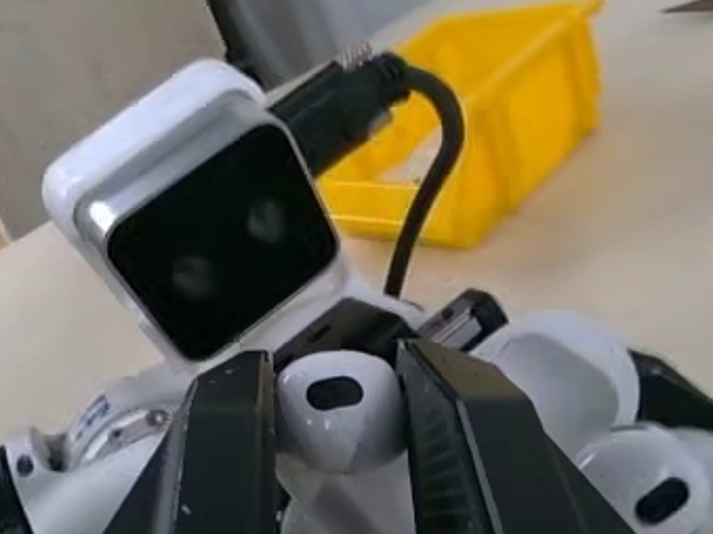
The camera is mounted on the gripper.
depth of the surface at column 623, row 490 -> 0.123 m.
How far apart are the surface at column 558, row 478 and the surface at column 606, row 129 in real space, point to point? -> 0.481 m.
Tell me how far it is between the surface at column 480, row 293 and the surface at column 583, row 51. -> 0.356 m.
Identify whichever of the surface at column 619, row 471 and the surface at column 480, row 293 lies farther from the camera. -> The surface at column 480, row 293.
Depth-wise, the surface at column 583, row 51 or the surface at column 558, row 478: which comes first? -> The surface at column 558, row 478.
What depth would a depth sensor at the camera report for the surface at column 606, row 129? -> 0.521 m.
Give me the depth of the surface at column 135, row 411. -> 0.228 m.
